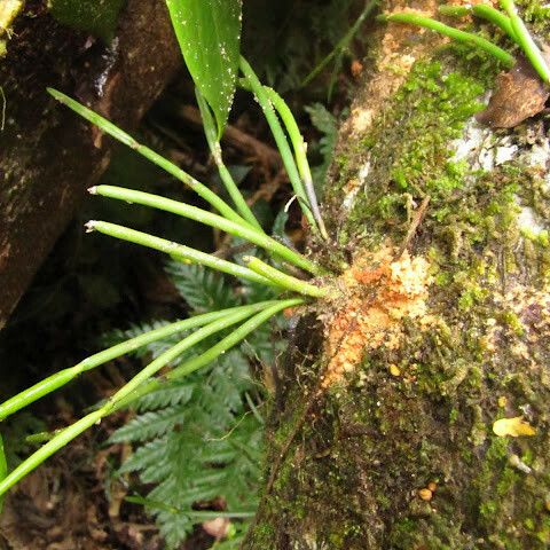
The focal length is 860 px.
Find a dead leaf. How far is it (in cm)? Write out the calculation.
Position in the image: (512, 427)
Edge pixels: (493, 426), (535, 430)
Apparent size = √((535 - 493)² + (430 - 426)²) = 42 px
True size ≈ 1.5 cm
Depth = focal length × true size / apparent size = 860 × 1.5 / 42 = 30.7 cm
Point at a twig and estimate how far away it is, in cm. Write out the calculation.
Position in the image: (414, 225)
Edge pixels: (398, 258), (429, 195)
Apparent size = √((429 - 398)² + (258 - 195)²) = 70 px
True size ≈ 2.7 cm
Depth = focal length × true size / apparent size = 860 × 2.7 / 70 = 33.2 cm
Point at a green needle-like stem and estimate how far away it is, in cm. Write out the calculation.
Position in the image: (209, 220)
Edge pixels: (92, 188), (321, 270)
Apparent size = √((321 - 92)² + (270 - 188)²) = 243 px
True size ≈ 9.3 cm
Depth = focal length × true size / apparent size = 860 × 9.3 / 243 = 32.9 cm
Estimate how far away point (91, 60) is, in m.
0.37
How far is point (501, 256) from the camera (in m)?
0.31
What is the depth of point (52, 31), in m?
0.34
